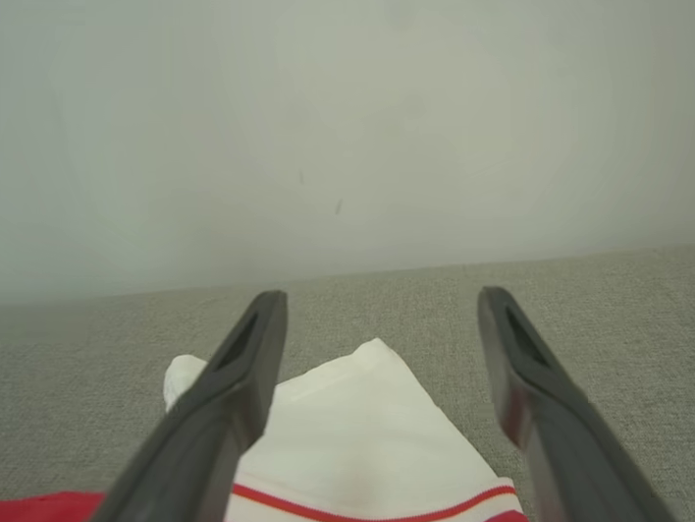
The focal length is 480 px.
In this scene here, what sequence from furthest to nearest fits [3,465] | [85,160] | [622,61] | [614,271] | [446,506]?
[85,160]
[622,61]
[614,271]
[3,465]
[446,506]

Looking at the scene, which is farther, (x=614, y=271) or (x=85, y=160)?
(x=85, y=160)

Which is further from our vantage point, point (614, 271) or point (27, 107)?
point (27, 107)

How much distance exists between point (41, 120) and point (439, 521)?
422mm

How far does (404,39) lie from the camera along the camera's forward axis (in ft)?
1.135

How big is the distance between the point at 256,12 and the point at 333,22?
5.5cm

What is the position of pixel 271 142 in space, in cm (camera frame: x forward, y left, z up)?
(39.3, 6.0, 9.6)

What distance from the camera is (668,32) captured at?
322mm

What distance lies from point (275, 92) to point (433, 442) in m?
0.291

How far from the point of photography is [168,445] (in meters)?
0.073

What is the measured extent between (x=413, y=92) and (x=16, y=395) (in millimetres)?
304

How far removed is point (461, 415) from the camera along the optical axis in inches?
7.51

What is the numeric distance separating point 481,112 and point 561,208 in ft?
0.359

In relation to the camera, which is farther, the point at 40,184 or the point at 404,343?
the point at 40,184

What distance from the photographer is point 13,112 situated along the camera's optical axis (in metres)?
0.406

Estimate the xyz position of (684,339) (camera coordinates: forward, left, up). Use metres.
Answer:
(0.209, -0.157, -0.037)

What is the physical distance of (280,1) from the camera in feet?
1.128

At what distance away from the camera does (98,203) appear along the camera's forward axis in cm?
44.2

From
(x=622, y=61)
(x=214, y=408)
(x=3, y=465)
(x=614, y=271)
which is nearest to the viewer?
(x=214, y=408)

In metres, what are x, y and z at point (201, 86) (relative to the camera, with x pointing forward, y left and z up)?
(0.378, 0.111, 0.134)

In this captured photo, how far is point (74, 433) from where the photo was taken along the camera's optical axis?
0.208 m

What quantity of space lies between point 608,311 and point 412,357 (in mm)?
106

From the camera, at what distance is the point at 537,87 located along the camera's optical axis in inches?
13.74
